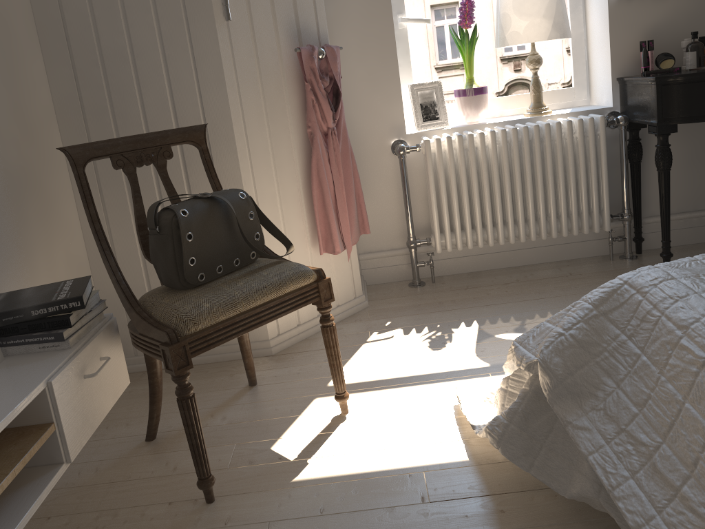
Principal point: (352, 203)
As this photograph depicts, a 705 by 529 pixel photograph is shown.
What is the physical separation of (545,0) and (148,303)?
206 centimetres

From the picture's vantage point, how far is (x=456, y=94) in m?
2.84

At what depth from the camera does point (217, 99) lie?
212 centimetres

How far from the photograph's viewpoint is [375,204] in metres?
2.85

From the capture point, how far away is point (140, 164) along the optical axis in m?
1.83

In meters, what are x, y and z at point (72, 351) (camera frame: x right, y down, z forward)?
(-0.64, 0.34, 1.39)

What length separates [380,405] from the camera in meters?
1.84

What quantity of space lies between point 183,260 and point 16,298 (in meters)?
0.41

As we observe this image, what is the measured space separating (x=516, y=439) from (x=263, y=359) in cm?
117

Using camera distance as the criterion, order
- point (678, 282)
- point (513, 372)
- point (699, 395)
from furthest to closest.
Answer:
point (513, 372) → point (678, 282) → point (699, 395)

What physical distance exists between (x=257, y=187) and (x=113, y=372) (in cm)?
87

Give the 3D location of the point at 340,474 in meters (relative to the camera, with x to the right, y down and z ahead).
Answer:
(-0.03, 0.69, 1.53)

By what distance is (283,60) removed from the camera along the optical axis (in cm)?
228

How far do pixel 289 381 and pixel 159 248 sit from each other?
2.45 ft

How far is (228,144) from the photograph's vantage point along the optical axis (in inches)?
84.6

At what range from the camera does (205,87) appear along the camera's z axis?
211 cm

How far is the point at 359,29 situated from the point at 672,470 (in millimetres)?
2167

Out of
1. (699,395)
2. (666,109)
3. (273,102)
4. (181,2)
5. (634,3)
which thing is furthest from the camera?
(634,3)

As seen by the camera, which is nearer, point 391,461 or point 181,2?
point 391,461

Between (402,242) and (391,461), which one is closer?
(391,461)

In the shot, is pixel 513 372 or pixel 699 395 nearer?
pixel 699 395

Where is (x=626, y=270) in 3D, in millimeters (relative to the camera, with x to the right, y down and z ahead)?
(1201, 294, 2665)

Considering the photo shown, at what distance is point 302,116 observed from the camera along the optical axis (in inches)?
92.8
